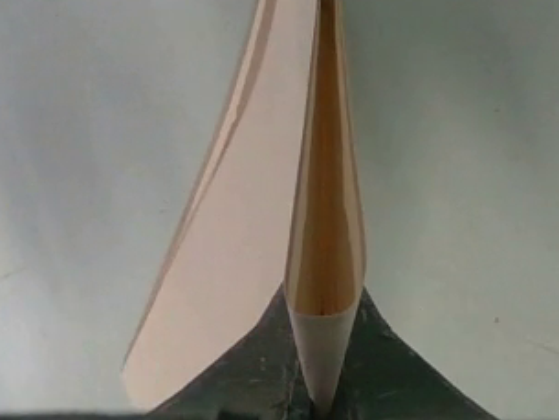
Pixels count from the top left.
In the real scene, the surface at 142,13 and the surface at 334,288 are separated by 132 mm, point to point.
From where the picture was taken, the surface at 541,184 is about 157 mm away.
Between the surface at 87,365 and the surface at 142,13, the one more in the foreground is the surface at 142,13.
Relative to the camera, the surface at 244,57 sits at a depth of 206 mm.
Looking through the camera, the surface at 451,398 is about 86 mm away.
The estimated distance from the surface at 541,184 to the surface at 514,397 is 48 mm.
